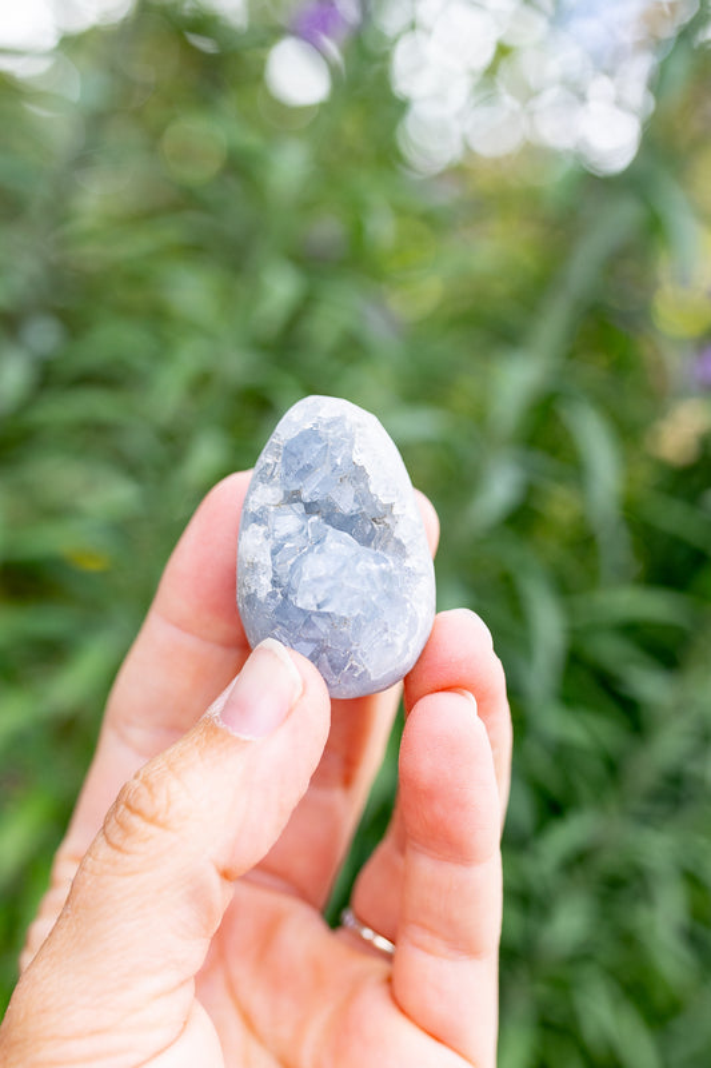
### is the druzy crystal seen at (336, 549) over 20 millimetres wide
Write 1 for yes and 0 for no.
1

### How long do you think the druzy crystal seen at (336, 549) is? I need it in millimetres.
It comes to about 49 millimetres.

